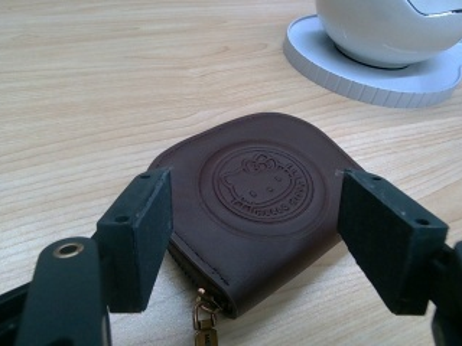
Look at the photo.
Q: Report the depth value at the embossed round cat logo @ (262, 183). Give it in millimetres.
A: 151
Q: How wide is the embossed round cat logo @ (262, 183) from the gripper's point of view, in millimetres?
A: 47
